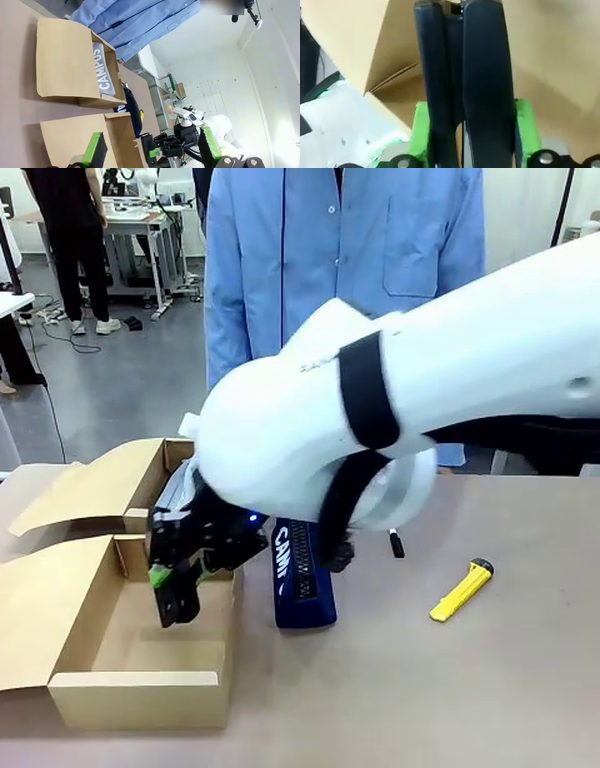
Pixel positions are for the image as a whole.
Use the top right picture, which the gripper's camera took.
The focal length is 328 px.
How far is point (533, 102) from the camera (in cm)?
28.2
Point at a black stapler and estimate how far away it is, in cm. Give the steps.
Location: (475, 57)
Opposite edges: (428, 105), (512, 93)
Apparent size = √((512 - 428)² + (105 - 93)²) = 85 px
True size ≈ 3.3 cm
Distance from the camera = focal length · true size / apparent size = 328 · 3.3 / 85 = 12.7 cm
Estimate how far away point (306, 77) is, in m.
2.023
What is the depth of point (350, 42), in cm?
28.6
